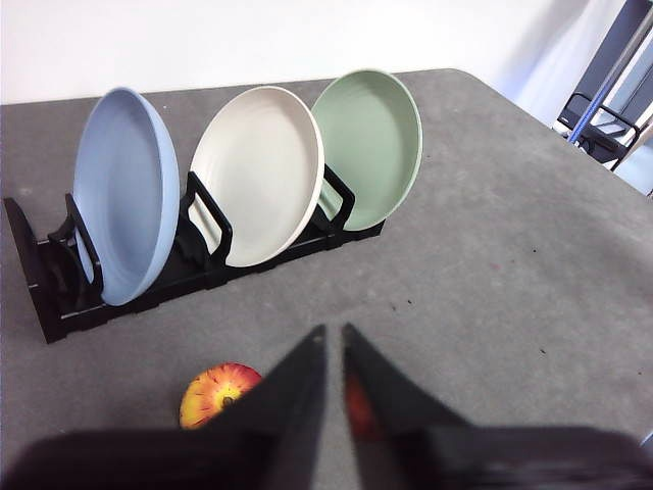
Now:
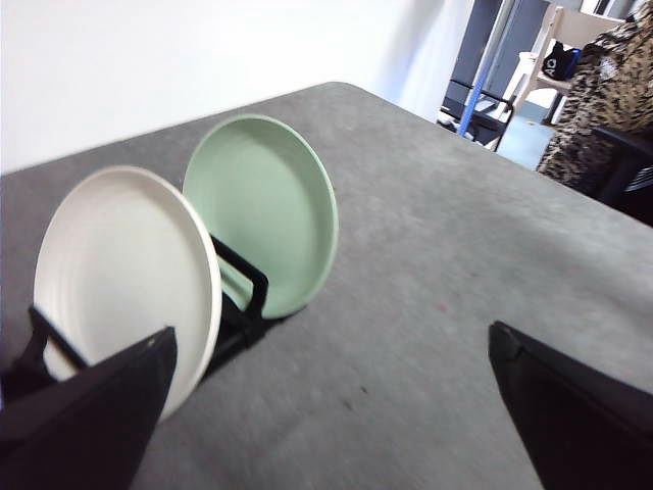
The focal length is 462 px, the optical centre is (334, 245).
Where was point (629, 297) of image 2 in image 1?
out of view
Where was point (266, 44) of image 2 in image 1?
[401, 23]
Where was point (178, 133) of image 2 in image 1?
[309, 86]
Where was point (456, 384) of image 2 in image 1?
[487, 321]
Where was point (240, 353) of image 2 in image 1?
[321, 251]
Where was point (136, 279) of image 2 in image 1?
[262, 170]
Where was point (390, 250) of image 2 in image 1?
[463, 213]
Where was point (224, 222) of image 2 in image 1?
[332, 151]
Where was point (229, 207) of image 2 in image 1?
[338, 140]
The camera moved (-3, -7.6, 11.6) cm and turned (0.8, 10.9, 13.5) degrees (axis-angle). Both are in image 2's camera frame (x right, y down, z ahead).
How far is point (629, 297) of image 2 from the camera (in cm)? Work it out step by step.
Match in image 1: out of view, so can't triangulate
Depth ~ 63.6 cm
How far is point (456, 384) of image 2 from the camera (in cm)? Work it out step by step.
Match in image 1: (487, 321)
Lens distortion: small
With the camera's turn undone = (487, 321) rotated by (-0.8, -10.9, -13.5) degrees = (409, 298)
Parallax in y = 298 - 384 = -86 px
Pixels from centre = 298 - 245 = 53 px
Depth = (focal length * move down - pixels from centre * move ahead) / parallax = (462 * (-7.6) - 53 * 11.6) / (-86) = (-3511.2 - 614.8) / (-86) = -4126 / (-86) = 48.0 cm
